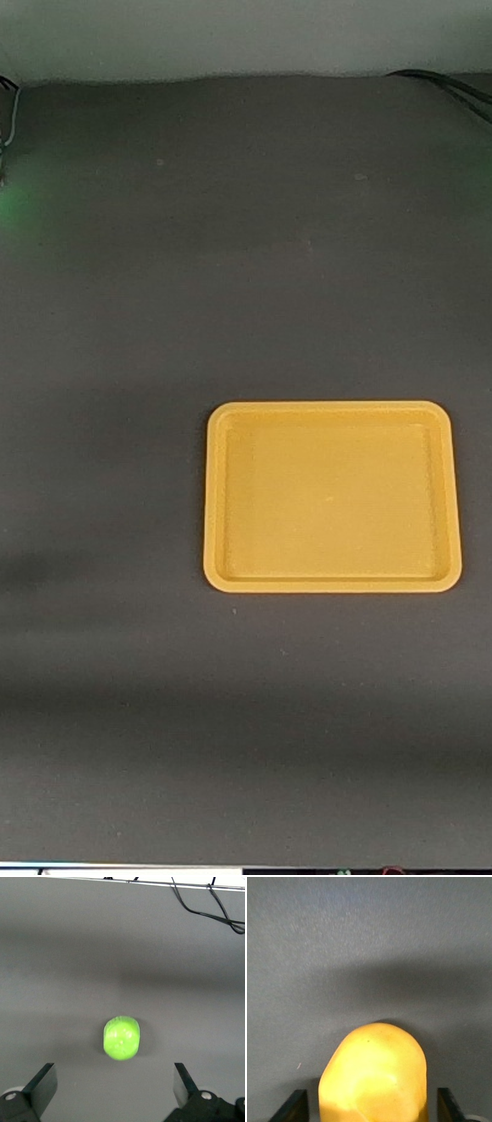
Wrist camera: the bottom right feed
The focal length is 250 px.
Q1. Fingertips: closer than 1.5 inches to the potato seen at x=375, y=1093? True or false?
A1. false

